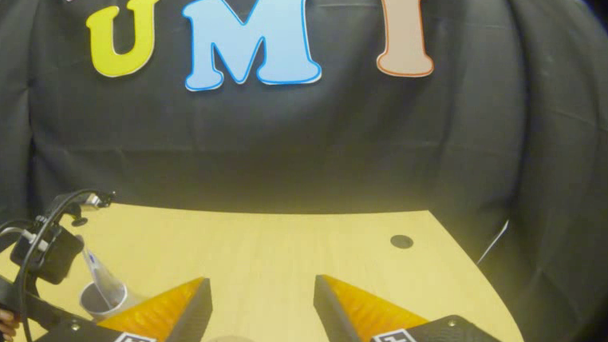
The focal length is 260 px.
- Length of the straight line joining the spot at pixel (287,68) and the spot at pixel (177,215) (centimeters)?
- 49.3 cm
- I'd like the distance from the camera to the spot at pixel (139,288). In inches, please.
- 12.8 in
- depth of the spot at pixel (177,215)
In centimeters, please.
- 59.3 cm
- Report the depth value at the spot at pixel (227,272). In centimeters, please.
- 41.2 cm
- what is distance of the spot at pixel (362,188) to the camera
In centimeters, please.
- 63.8 cm
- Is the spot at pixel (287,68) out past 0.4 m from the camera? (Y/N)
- Y
